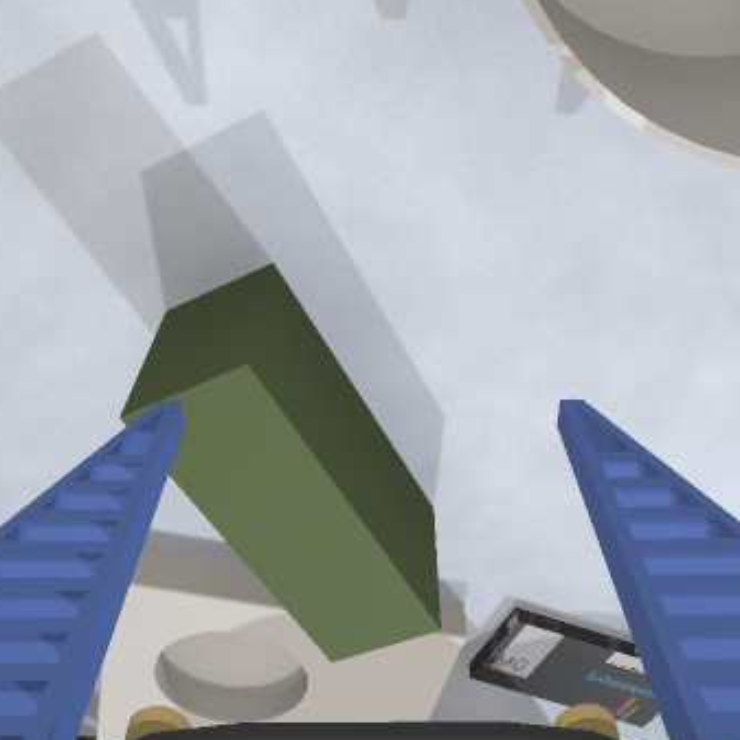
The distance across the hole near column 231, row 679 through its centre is 0.05 meters.
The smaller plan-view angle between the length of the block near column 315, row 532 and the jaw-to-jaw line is 63 deg.
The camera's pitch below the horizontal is 53 deg.
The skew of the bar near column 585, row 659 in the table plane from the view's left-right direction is 23 deg.
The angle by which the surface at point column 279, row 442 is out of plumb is 90 deg.
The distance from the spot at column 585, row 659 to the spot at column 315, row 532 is 0.12 meters.
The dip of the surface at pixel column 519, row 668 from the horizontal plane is 0 deg.
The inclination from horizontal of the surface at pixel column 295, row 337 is 90 deg.
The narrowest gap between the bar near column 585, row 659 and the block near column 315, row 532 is 0.05 meters.
